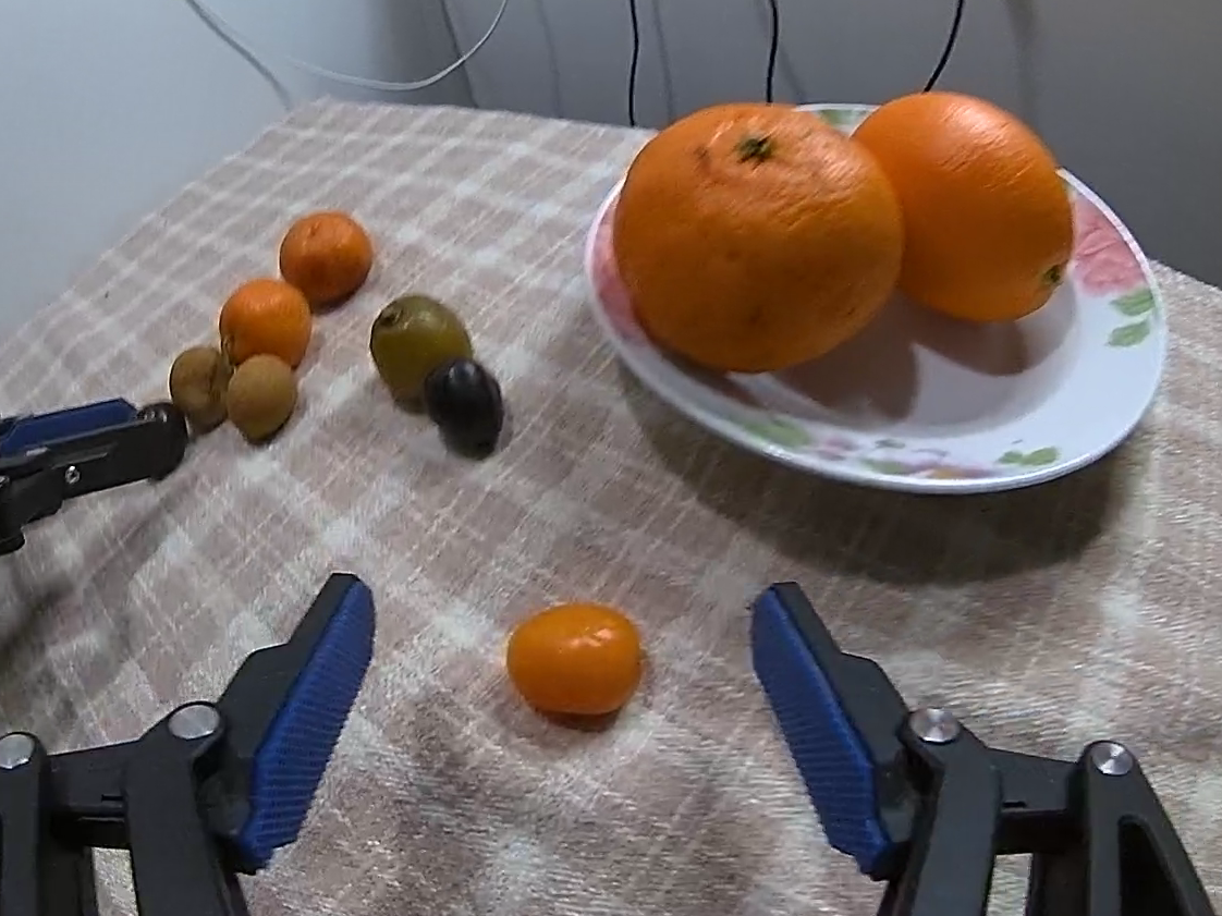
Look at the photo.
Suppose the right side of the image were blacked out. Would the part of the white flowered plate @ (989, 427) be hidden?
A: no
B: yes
B

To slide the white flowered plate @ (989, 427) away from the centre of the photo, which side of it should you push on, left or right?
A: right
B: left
B

